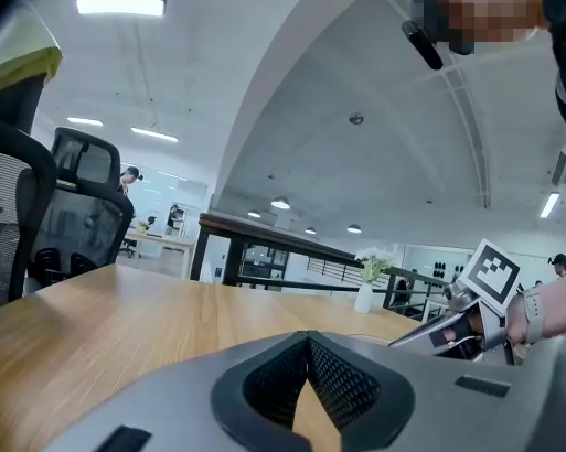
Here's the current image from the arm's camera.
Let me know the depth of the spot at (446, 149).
2.113 meters
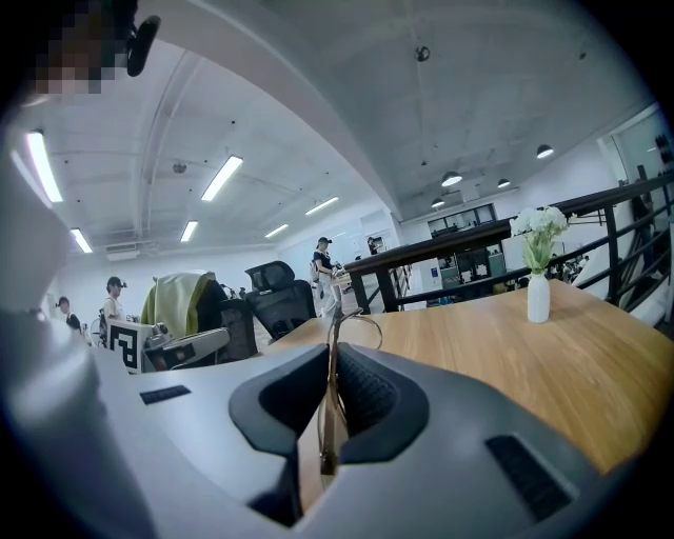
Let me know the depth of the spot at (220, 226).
4.756 meters
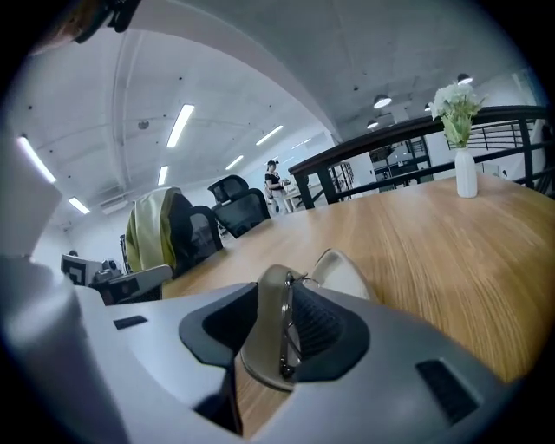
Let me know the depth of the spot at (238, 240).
0.687 meters
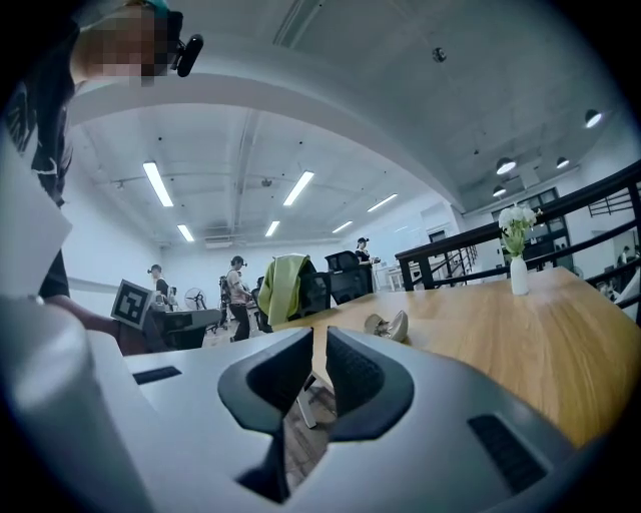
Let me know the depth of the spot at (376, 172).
4.230 meters
